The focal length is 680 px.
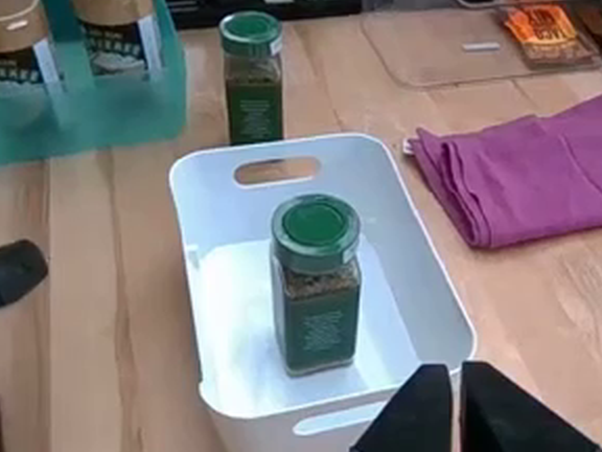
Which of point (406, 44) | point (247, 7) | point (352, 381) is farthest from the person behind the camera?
point (247, 7)

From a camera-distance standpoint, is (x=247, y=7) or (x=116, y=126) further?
(x=247, y=7)

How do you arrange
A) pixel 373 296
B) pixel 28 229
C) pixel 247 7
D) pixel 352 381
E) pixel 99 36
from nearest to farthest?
pixel 352 381 < pixel 373 296 < pixel 28 229 < pixel 99 36 < pixel 247 7

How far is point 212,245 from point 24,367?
0.454 feet

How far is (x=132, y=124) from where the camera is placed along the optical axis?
0.567 metres

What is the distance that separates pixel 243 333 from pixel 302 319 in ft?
0.270

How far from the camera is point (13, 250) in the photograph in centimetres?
32.7

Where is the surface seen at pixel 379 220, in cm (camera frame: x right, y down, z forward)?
(5.5, -0.3, 46.4)

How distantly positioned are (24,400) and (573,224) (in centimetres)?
38.6

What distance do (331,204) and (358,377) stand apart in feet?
0.391

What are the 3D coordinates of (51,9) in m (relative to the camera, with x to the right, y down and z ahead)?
(-0.217, -0.189, 0.644)

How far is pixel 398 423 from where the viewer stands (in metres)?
0.079

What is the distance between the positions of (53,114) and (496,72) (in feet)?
1.293

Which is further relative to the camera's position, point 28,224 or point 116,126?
point 116,126

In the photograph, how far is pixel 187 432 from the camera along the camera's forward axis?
38.8 cm

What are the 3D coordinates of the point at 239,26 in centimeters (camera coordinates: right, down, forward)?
(-4.2, -14.1, 50.3)

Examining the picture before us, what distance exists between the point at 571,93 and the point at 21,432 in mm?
536

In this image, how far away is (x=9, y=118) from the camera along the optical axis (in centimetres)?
53.4

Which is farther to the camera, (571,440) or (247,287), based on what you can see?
(247,287)

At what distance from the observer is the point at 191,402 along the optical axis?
0.401 m

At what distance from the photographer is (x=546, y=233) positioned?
486mm

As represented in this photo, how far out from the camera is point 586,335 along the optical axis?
1.408 feet

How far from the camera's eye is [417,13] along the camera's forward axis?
0.597 m
